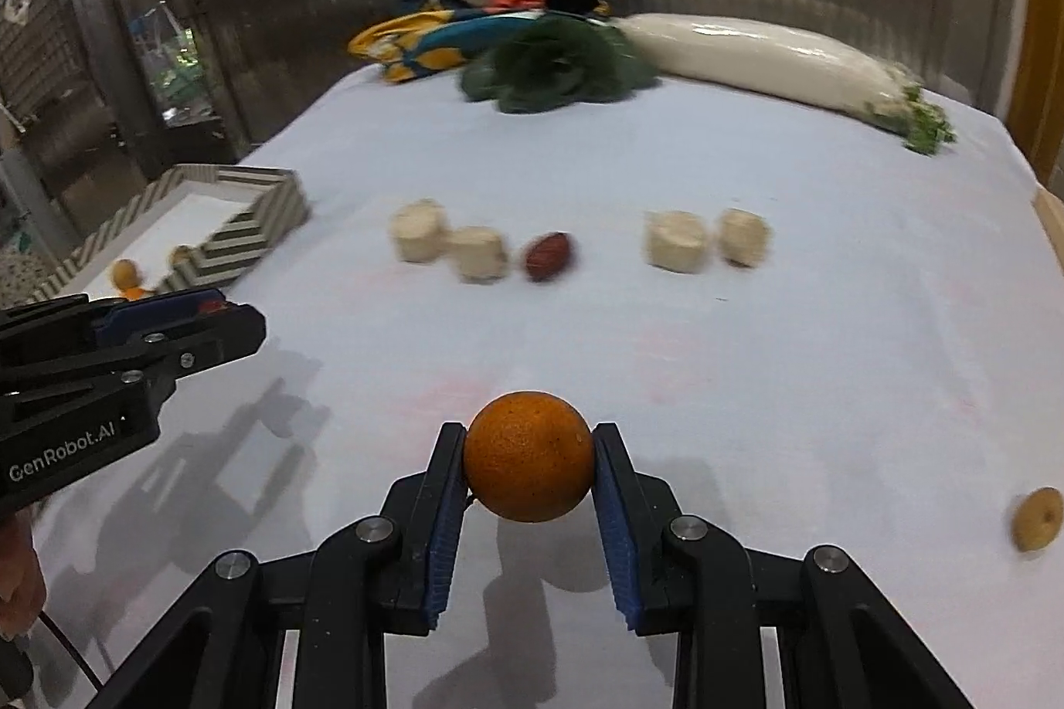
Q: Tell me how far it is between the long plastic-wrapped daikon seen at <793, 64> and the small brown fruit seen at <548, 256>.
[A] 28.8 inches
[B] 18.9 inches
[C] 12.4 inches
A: C
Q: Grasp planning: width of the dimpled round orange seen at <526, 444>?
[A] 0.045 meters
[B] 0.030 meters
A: B
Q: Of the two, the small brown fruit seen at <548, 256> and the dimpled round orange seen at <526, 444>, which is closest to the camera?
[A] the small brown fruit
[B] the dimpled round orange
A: B
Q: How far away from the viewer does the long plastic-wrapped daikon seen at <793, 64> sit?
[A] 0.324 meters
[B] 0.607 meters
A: A
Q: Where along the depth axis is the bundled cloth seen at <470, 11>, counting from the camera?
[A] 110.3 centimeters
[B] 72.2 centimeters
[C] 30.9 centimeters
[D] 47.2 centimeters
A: D
